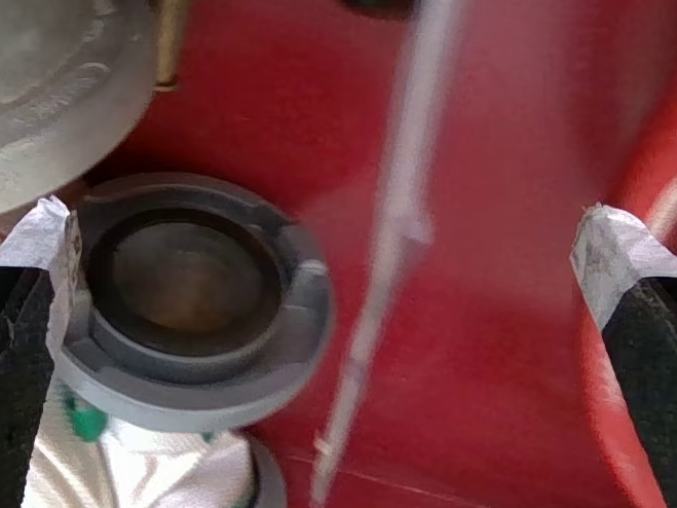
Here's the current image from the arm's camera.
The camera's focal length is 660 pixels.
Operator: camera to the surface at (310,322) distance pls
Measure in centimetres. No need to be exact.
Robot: about 25cm
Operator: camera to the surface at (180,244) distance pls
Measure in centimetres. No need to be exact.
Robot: about 26cm
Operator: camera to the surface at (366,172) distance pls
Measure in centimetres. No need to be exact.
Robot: about 28cm
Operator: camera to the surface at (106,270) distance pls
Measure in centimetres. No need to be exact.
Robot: about 25cm
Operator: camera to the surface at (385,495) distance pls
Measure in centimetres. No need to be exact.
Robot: about 46cm
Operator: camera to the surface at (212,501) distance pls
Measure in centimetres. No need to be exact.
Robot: about 36cm
